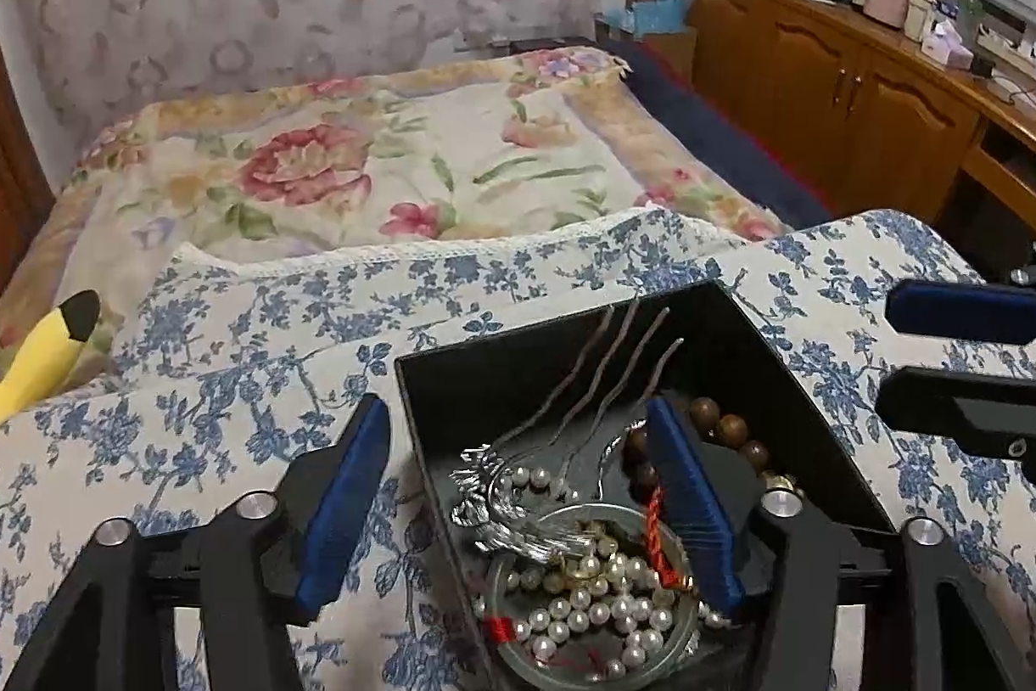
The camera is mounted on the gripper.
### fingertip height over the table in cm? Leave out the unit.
7.8

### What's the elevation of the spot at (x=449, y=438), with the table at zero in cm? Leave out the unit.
1.7

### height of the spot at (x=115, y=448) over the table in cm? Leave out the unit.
0.0

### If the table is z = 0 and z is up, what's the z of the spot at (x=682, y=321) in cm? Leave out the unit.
4.3

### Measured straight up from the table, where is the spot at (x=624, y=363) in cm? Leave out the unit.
2.9

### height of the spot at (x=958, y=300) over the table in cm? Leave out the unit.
11.3

